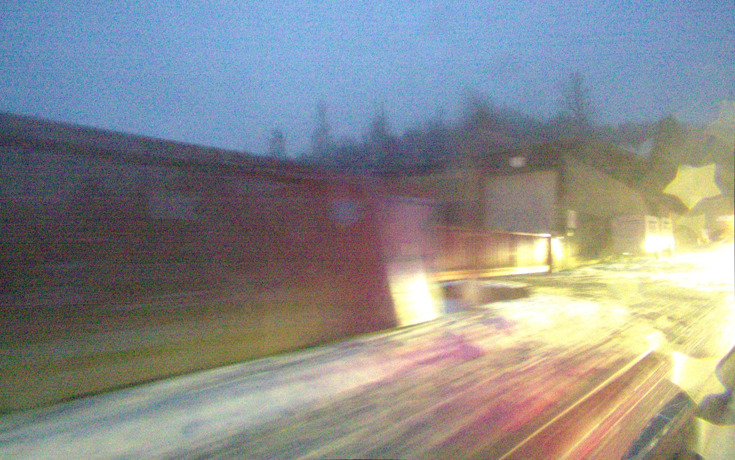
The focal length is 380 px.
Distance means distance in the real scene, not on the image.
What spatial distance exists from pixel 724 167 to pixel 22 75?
75029 mm

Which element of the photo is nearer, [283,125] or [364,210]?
[283,125]

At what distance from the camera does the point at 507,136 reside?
178 inches

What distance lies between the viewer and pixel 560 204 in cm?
1733

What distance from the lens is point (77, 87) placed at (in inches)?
114

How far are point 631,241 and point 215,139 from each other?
2328 cm

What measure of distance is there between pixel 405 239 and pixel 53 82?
3941 mm

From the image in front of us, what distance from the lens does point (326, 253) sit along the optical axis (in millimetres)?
4350

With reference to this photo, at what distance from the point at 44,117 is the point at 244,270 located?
1907 mm

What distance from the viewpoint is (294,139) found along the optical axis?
4058mm

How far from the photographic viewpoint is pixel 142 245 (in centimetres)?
317

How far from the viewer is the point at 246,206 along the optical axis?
3765 millimetres

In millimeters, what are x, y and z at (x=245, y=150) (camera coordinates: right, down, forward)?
(-1159, -723, 3784)

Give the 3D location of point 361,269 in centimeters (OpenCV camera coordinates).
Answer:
(-1, 53, 474)

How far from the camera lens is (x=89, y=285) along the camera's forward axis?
2919 mm

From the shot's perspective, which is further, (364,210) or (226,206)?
(364,210)

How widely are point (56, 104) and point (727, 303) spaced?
11.1 meters

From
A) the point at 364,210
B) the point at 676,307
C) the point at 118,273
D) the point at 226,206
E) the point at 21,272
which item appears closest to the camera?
the point at 21,272

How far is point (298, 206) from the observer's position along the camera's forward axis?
415 centimetres

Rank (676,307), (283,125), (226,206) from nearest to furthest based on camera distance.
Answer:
1. (226,206)
2. (283,125)
3. (676,307)

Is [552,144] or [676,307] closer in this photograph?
[676,307]

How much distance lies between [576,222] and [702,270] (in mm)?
4790

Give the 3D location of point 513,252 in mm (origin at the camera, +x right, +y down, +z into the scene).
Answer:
(5363, 925, 13532)
